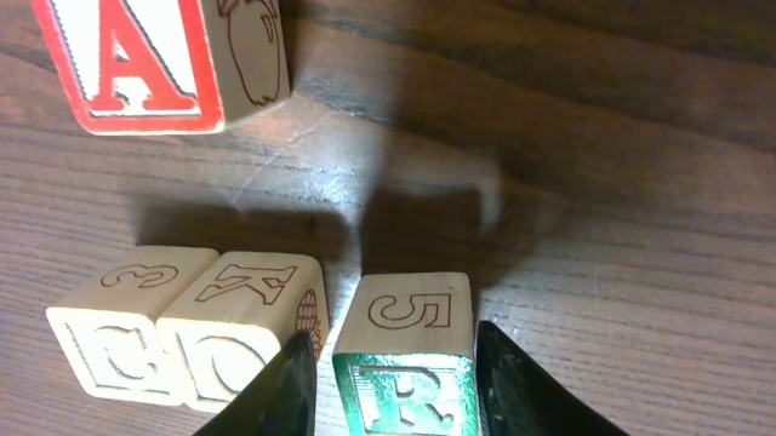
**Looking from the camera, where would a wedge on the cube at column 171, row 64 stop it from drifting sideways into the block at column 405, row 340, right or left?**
right

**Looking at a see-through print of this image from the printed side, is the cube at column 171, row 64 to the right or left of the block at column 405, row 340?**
left

